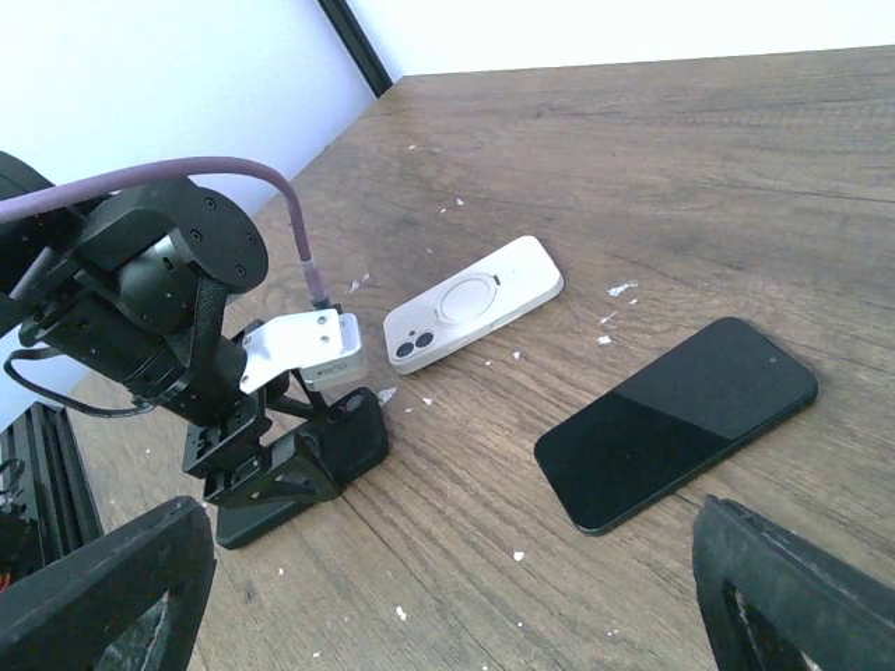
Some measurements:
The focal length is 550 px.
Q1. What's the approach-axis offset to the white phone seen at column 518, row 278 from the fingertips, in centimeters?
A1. Roughly 33.9cm.

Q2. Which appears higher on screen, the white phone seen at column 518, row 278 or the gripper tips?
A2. The white phone seen at column 518, row 278.

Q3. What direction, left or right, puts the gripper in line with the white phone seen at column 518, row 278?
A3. Right.

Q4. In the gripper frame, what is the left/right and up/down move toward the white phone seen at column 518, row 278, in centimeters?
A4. Right by 5.2cm; down by 7.1cm.

